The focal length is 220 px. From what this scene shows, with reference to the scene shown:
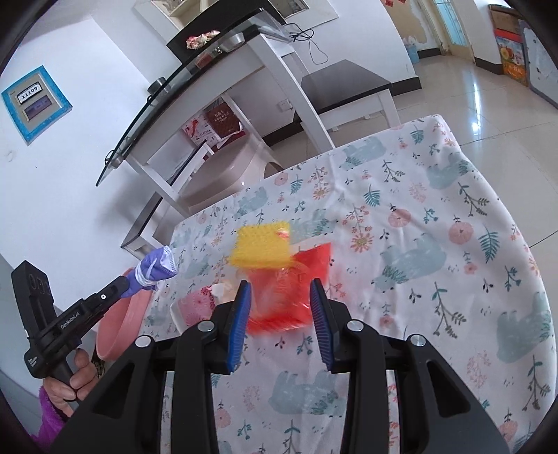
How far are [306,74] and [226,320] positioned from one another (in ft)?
5.125

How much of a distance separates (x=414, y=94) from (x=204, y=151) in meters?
1.682

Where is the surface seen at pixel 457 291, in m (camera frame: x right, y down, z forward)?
(0.126, 0.043, 0.109)

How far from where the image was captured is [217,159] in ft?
2.298

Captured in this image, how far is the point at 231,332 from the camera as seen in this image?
77mm

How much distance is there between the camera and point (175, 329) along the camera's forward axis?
0.249 metres

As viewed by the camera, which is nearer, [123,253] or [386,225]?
[386,225]

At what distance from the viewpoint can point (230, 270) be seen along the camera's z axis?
0.857 feet

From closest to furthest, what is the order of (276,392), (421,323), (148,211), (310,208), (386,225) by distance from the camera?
(421,323)
(276,392)
(386,225)
(310,208)
(148,211)

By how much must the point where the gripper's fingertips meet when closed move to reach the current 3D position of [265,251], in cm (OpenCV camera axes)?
(-1.4, -1.8, 6.3)

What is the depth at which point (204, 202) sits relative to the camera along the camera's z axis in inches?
24.88

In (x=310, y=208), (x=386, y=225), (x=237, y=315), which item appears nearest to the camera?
(x=237, y=315)

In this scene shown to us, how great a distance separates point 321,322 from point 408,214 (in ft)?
0.461

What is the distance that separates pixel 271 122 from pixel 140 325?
1.755m

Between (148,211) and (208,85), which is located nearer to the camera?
(208,85)

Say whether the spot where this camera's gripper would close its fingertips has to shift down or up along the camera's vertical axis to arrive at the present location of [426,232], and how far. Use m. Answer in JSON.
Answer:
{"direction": "up", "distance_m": 0.035}

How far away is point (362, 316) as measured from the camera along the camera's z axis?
144mm

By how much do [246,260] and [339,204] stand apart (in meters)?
0.117

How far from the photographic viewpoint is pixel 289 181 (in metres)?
0.298

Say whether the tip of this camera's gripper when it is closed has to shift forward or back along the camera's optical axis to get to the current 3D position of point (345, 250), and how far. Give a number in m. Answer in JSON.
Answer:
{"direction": "forward", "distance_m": 0.061}

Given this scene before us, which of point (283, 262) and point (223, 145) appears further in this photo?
point (223, 145)

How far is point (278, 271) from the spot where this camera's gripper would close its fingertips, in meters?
0.049

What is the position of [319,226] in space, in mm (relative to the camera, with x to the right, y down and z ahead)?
(42, -4, 225)

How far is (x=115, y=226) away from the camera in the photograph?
3.293ft

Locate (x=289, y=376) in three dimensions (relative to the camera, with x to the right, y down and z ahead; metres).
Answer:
(0.008, 0.115, 0.141)

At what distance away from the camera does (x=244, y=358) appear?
17.2cm

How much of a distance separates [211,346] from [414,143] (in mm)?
282
